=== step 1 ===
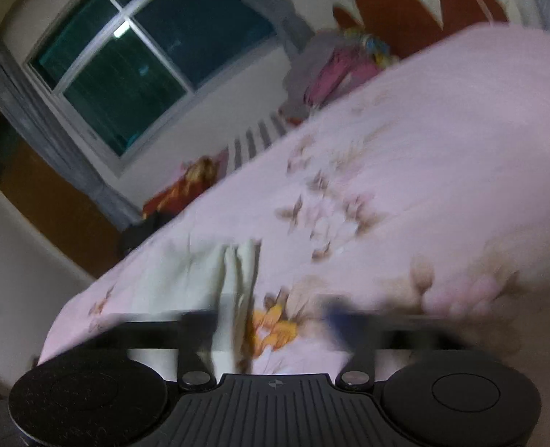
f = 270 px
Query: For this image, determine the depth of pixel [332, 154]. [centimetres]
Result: 40.0 cm
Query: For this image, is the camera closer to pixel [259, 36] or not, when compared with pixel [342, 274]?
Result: no
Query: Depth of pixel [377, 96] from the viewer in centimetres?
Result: 44.3 cm
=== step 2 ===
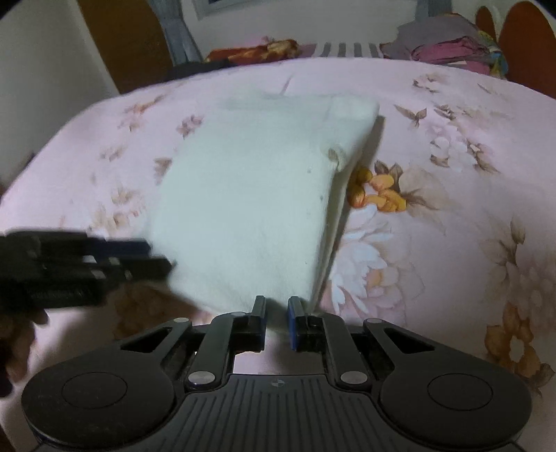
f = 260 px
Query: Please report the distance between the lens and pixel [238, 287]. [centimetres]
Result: 15.8 cm
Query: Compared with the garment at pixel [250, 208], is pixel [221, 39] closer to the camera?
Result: no
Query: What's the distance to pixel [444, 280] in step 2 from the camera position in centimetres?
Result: 16.3 cm
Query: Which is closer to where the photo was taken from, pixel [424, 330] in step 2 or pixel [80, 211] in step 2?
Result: pixel [424, 330] in step 2
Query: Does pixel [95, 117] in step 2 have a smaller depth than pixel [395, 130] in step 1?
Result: no
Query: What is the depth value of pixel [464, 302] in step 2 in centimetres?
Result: 15.0 cm
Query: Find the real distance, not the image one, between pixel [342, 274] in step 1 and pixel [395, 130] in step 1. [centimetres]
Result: 23.3 cm
